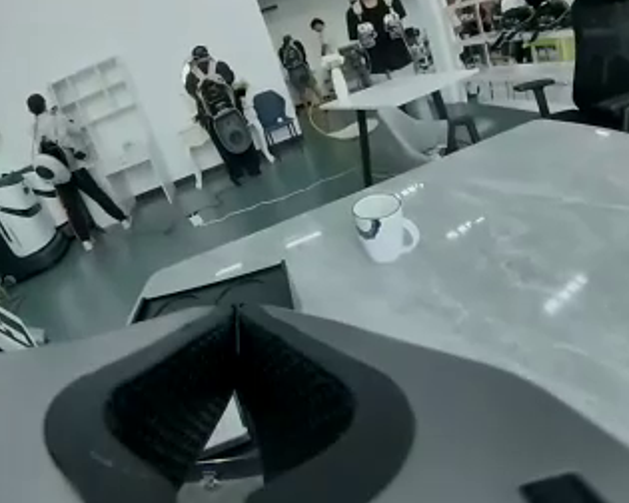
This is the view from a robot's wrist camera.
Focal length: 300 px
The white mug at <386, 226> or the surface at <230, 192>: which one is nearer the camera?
the white mug at <386, 226>
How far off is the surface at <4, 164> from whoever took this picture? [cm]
367.7 centimeters
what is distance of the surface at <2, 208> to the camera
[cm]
200.2 centimeters
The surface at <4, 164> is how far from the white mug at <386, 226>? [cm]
681.3 centimeters
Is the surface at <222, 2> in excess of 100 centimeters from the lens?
yes
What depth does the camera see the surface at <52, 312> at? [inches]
74.0 inches
